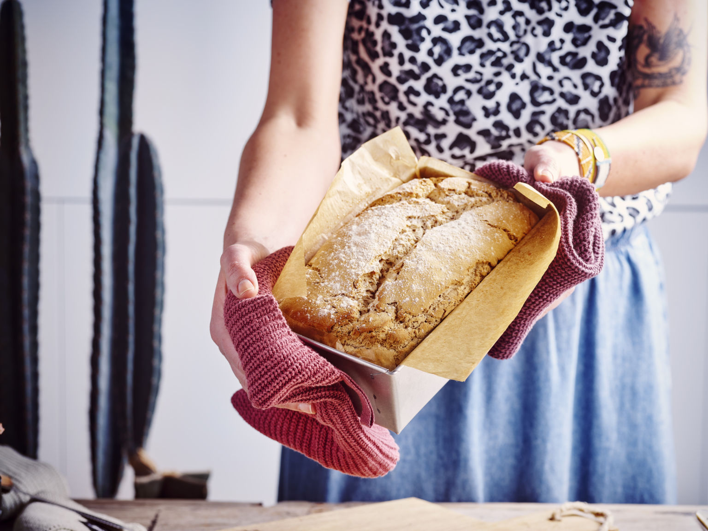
Along whichever side is longest, how long is the loaf of bread, in meters? Round it. Answer in JSON.
=> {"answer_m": 0.22}
Width of the loaf of bread please. Use meters. Round it. Answer in JSON.
=> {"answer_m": 0.14}
Pick the nearer of the loaf of bread and the beaded bracelet at pixel (586, 153). Answer in JSON.
=> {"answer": "loaf of bread"}
The loaf of bread at pixel (405, 266) is how far from the metal loaf pan at pixel (386, 386), in meters? Round it. Answer in JSON.
=> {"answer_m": 0.12}
